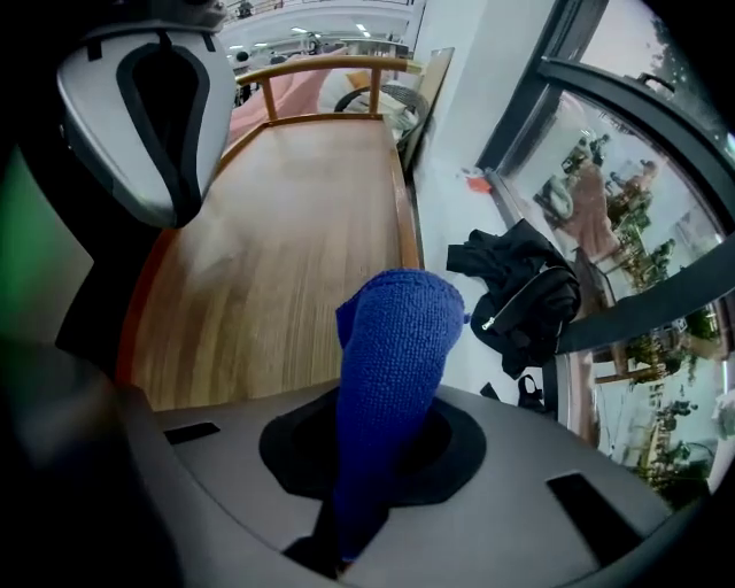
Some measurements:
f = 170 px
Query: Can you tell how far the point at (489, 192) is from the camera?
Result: 0.687 m
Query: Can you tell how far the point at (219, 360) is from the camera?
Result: 0.101 m
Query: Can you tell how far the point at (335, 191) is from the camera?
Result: 0.175 m
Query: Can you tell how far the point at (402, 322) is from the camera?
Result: 0.066 m
